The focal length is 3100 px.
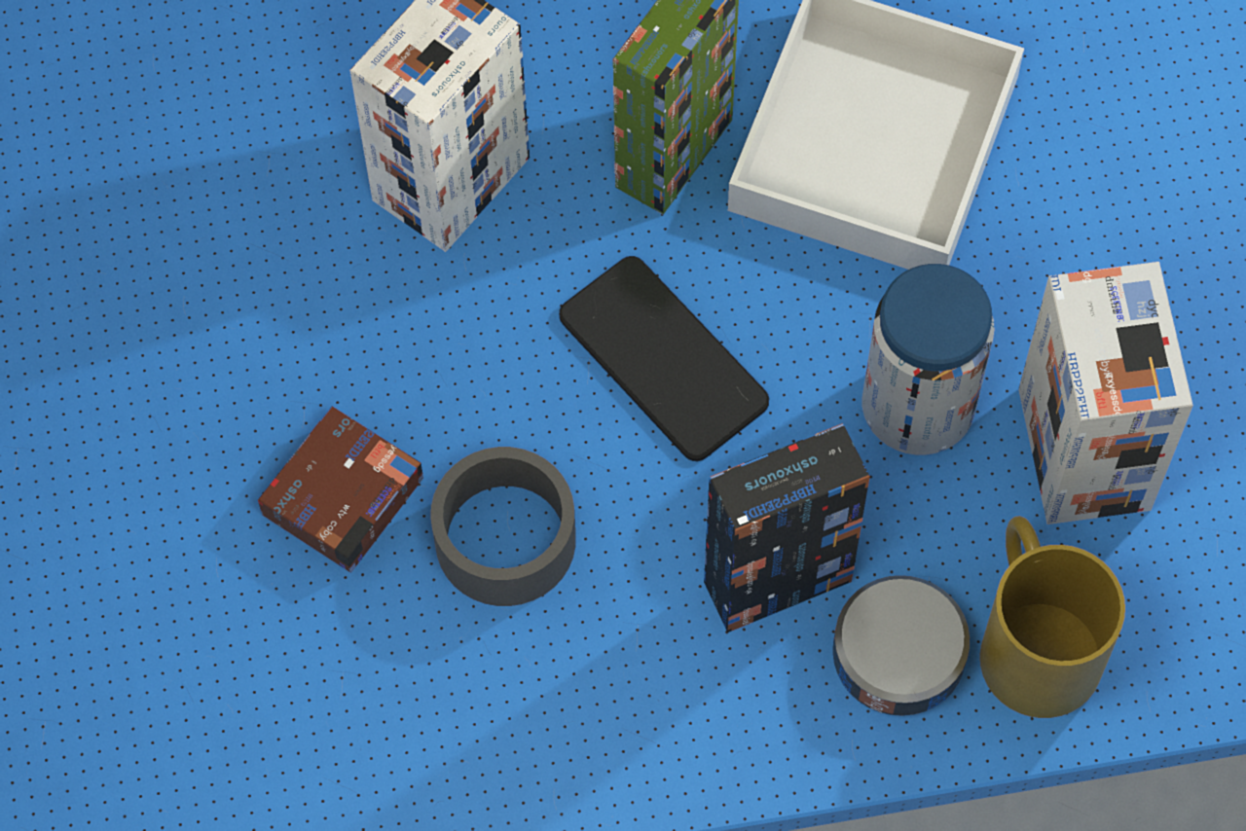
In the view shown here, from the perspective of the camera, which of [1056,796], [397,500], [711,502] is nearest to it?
[711,502]

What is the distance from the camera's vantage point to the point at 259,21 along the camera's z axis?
2.179m

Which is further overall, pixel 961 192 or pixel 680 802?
pixel 961 192

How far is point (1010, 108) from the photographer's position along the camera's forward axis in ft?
7.045

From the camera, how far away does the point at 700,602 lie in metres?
2.003

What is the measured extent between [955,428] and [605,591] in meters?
0.250

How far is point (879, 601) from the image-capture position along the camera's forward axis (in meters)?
1.965

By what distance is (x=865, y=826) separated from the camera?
2.875 metres

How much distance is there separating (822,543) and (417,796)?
0.301 metres

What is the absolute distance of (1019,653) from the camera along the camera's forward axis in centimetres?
188.6

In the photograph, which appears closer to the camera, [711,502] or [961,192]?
[711,502]

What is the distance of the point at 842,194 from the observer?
2.118 m

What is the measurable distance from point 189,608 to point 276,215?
288mm

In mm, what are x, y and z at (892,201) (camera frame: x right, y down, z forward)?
(183, -146, 2115)

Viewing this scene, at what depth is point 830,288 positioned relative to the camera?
2093mm

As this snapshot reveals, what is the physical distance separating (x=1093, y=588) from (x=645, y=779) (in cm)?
30.5

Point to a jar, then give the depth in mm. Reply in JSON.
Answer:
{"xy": [927, 358], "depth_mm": 1912}

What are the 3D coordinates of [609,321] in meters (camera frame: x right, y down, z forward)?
(-0.009, -0.063, 2.075)
